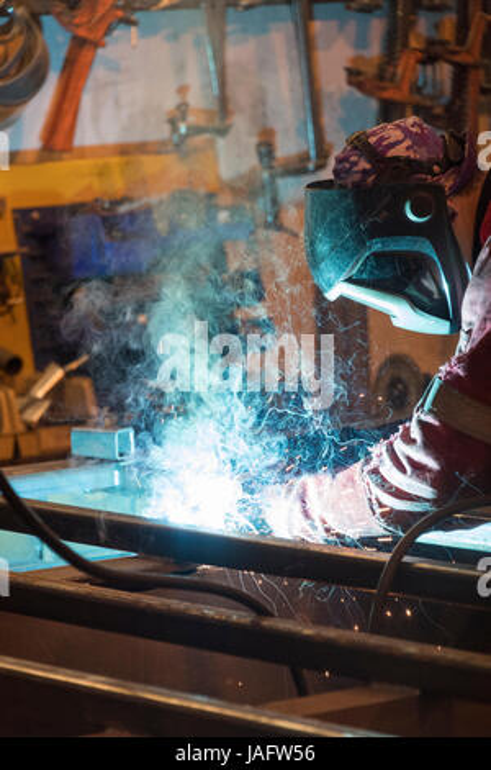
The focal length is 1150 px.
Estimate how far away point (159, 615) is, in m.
1.49
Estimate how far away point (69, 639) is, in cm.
190.6
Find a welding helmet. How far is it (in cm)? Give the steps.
Location: (388, 251)
Opposite edges: (306, 194), (460, 303)
Size in pixels = √((460 - 306)² + (303 - 194)²) = 189 px
Real size ≈ 30.0 cm
Distance = focal length · real size / size in pixels = 1150 · 30.0 / 189 = 182.5 cm
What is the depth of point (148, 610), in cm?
149.5
